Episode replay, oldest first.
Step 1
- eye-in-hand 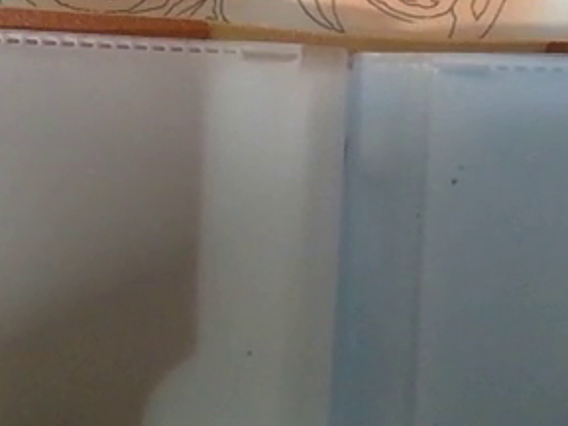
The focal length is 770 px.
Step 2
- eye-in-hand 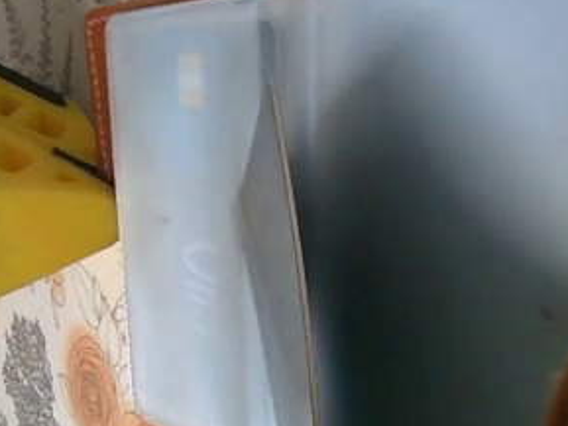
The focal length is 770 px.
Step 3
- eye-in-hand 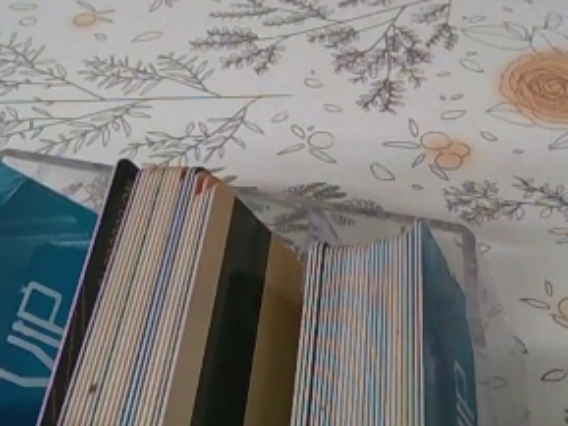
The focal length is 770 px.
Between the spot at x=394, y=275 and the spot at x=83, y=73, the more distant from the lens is the spot at x=83, y=73.
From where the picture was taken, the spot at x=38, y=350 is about 139 millimetres away.
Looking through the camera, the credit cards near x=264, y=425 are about 126 millimetres away.
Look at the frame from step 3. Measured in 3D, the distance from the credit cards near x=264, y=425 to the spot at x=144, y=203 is 46 millimetres.
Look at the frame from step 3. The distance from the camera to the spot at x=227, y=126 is 257 millimetres.
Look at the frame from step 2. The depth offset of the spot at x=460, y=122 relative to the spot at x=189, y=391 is -61 millimetres.
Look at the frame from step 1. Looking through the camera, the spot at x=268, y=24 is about 104 millimetres away.
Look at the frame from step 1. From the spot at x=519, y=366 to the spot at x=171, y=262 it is 44 millimetres.
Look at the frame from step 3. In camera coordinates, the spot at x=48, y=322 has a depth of 143 millimetres.
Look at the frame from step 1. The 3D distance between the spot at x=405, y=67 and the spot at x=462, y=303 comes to 29 millimetres.
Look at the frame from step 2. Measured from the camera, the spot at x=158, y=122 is 164 millimetres away.
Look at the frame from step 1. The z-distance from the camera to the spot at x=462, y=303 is 92 millimetres.
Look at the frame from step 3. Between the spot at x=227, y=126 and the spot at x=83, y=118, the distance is 50 millimetres.
